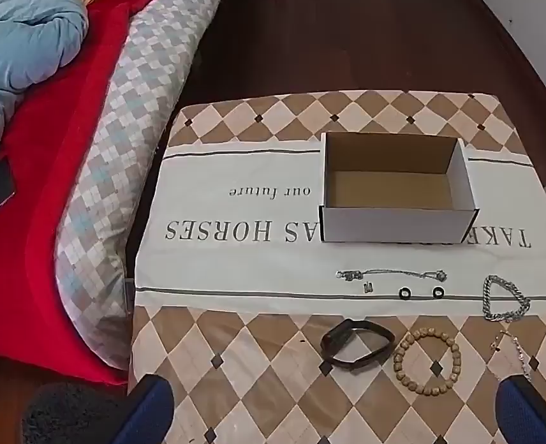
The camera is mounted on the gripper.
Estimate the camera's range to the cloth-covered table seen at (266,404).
Approximately 14.8in.
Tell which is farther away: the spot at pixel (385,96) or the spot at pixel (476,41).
The spot at pixel (476,41).
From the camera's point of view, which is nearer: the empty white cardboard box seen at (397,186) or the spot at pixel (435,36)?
The empty white cardboard box seen at (397,186).
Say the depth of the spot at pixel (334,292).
Approximately 17.2in.
